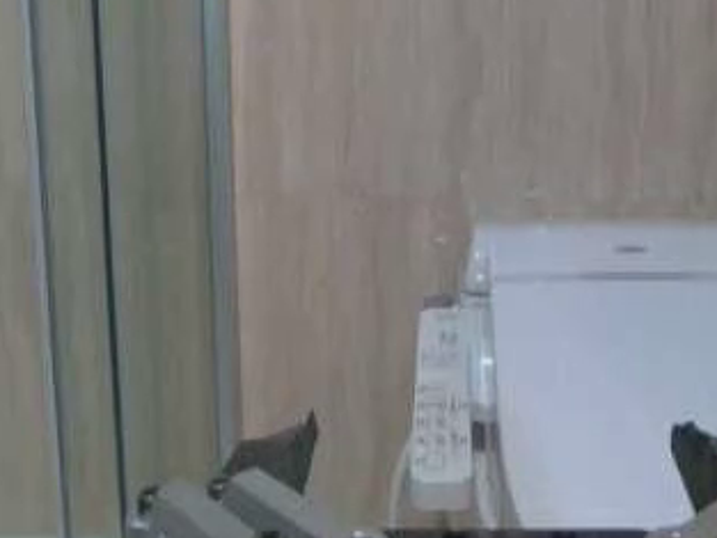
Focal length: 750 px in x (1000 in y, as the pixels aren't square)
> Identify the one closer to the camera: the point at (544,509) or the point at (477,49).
The point at (544,509)
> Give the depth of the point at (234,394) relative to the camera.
128.7 cm
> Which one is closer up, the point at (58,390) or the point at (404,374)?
The point at (58,390)
